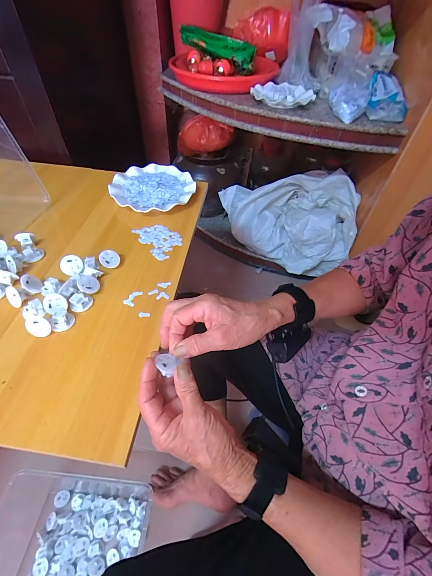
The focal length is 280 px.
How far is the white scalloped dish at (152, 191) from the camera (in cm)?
63.1
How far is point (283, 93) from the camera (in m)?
0.821
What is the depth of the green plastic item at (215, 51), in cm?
90.8
